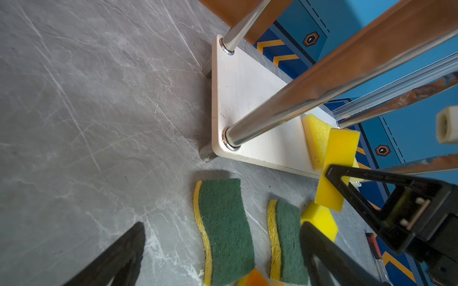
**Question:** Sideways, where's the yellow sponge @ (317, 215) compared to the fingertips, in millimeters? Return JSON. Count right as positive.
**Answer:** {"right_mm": 197}

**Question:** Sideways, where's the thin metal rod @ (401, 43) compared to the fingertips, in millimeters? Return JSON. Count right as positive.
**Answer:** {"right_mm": 99}

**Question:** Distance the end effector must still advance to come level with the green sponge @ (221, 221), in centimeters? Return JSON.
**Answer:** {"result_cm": 7.7}

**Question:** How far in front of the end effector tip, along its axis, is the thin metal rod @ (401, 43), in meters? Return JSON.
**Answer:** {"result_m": 0.039}

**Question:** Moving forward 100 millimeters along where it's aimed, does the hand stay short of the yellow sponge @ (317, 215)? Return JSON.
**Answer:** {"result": true}

